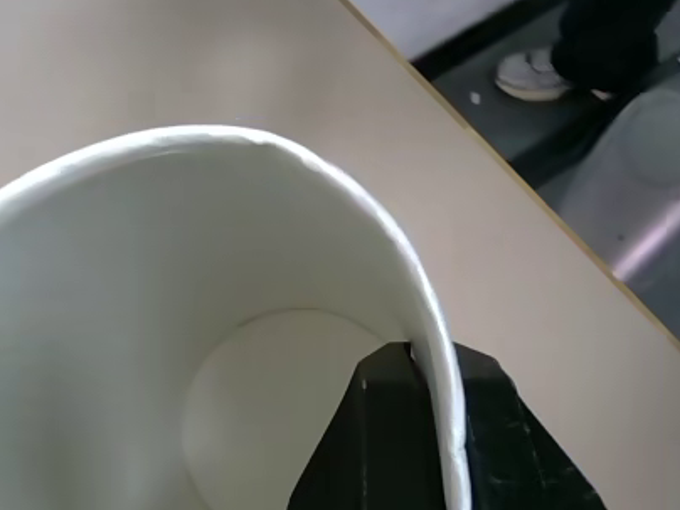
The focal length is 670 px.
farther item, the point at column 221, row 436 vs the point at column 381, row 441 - the point at column 221, row 436
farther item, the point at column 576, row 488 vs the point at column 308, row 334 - the point at column 308, row 334
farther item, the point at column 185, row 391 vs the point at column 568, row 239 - the point at column 568, row 239
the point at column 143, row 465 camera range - 117 millimeters
